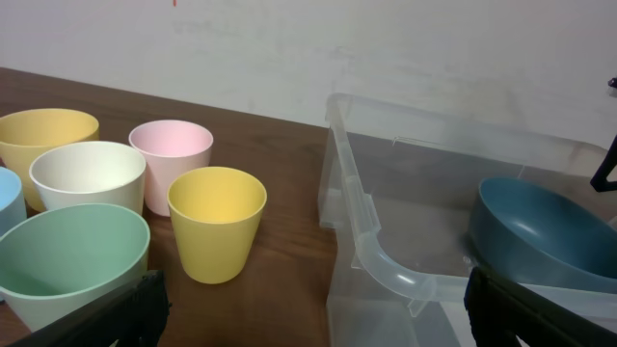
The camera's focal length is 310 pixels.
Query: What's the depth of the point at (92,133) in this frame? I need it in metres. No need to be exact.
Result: approximately 0.29 m
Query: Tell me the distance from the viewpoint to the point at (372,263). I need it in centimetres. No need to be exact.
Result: approximately 16 cm
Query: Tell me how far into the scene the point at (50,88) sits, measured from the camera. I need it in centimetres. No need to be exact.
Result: approximately 53 cm
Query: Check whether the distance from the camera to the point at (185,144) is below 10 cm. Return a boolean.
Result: false
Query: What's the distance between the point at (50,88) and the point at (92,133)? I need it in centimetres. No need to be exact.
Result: approximately 36 cm
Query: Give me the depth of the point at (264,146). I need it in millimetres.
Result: approximately 512 mm
